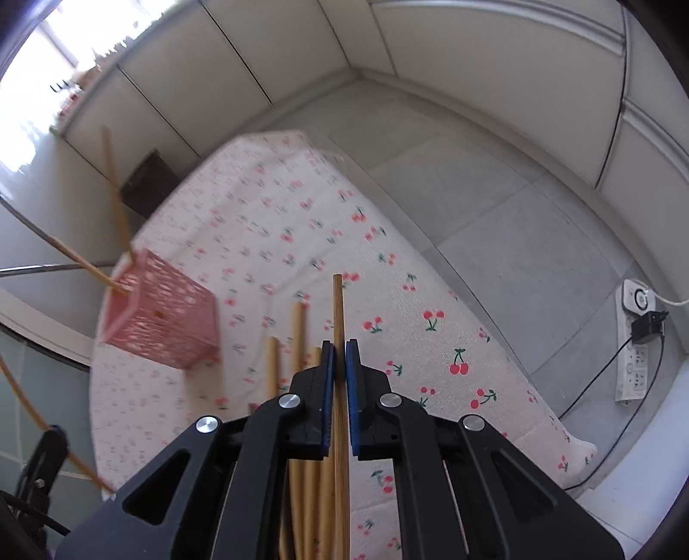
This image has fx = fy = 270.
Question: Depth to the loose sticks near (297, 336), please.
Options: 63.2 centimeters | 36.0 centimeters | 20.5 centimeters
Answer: 20.5 centimeters

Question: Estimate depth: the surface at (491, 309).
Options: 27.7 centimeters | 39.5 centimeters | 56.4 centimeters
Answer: 39.5 centimeters

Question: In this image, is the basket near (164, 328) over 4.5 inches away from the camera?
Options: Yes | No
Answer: Yes

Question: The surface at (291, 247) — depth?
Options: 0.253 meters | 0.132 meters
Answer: 0.253 meters

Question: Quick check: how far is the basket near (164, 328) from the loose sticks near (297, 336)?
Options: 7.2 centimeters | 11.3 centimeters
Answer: 11.3 centimeters

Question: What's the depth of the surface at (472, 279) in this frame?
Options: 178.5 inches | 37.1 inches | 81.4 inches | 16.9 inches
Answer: 16.9 inches

